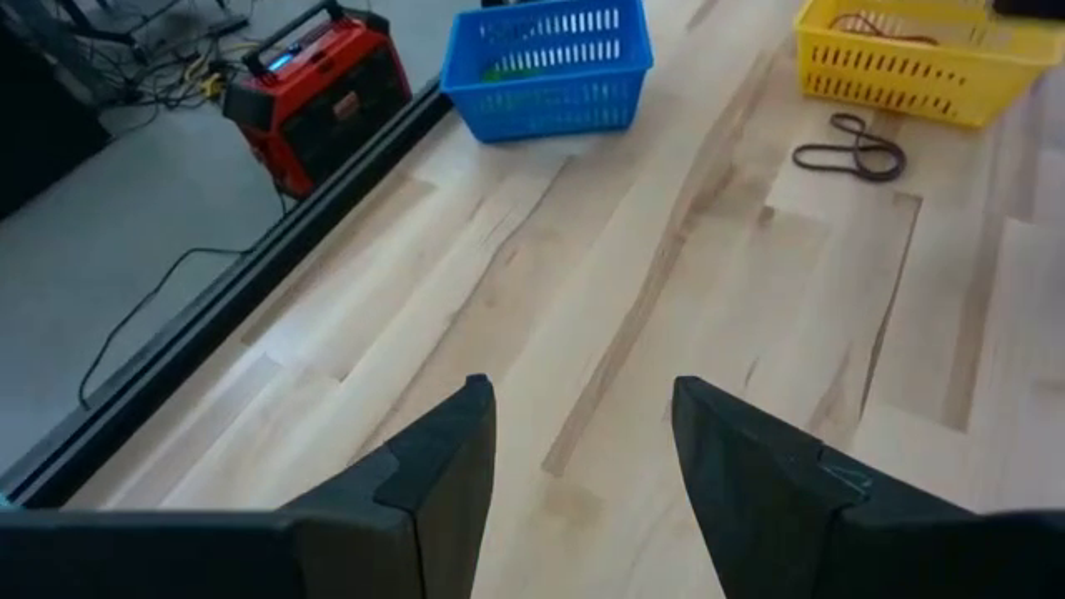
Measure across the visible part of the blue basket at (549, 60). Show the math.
True span ≈ 15.1 cm
Edge pixels: (442, 78), (651, 59)
Apparent span = √((651 - 442)² + (78 - 59)²) = 210 px
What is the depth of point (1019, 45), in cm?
37.4
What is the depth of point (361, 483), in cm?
6.3
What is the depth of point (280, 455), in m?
0.298
